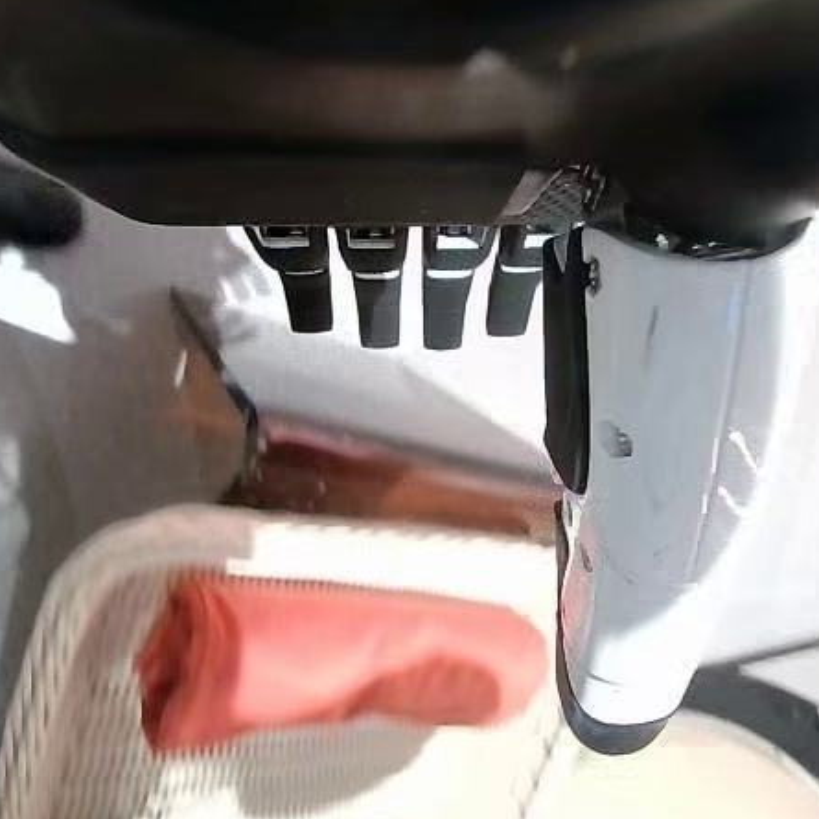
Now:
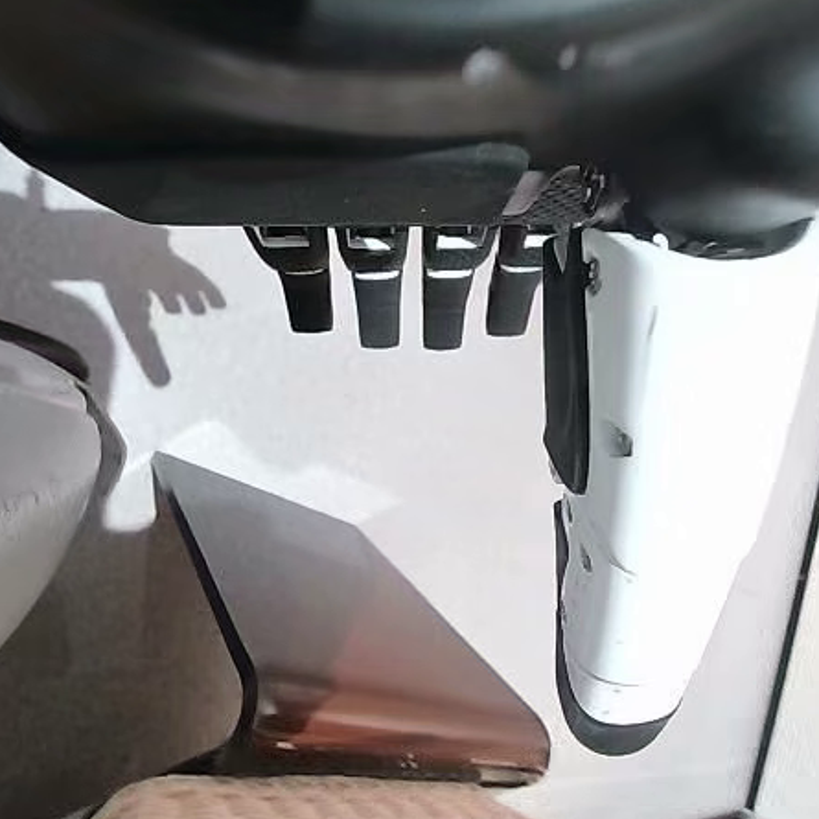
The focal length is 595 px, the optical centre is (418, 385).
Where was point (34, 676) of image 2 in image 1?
[108, 513]
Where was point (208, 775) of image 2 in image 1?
[217, 508]
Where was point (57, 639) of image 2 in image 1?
[123, 479]
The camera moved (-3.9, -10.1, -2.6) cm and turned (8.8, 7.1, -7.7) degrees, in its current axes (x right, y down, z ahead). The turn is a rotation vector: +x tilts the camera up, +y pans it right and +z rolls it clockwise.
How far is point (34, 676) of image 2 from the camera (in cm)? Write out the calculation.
Same point in image 1: (108, 513)
Lens distortion: small
With the camera's turn undone = (108, 513) rotated by (-8.8, -7.1, 7.7) degrees = (-32, 573)
Parallax in y = 573 - 676 = -103 px
Pixels from centre = 573 - 385 = 188 px
Depth = (focal length × move down - pixels from centre × move ahead) / parallax = (595 × (-10.1) - 188 × (-2.6)) / (-103) = (-6009.5 - (-488.8)) / (-103) = -5520.7 / (-103) = 53.6 cm
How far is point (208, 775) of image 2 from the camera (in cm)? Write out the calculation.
Same point in image 1: (217, 508)
Lens distortion: small
With the camera's turn undone = (217, 508) rotated by (-8.8, -7.1, 7.7) degrees = (97, 580)
Parallax in y = 580 - 775 = -195 px
Pixels from centre = 580 - 385 = 195 px
Depth = (focal length × move down - pixels from centre × move ahead) / parallax = (595 × (-10.1) - 195 × (-2.6)) / (-195) = (-6009.5 - (-507)) / (-195) = -5502.5 / (-195) = 28.2 cm
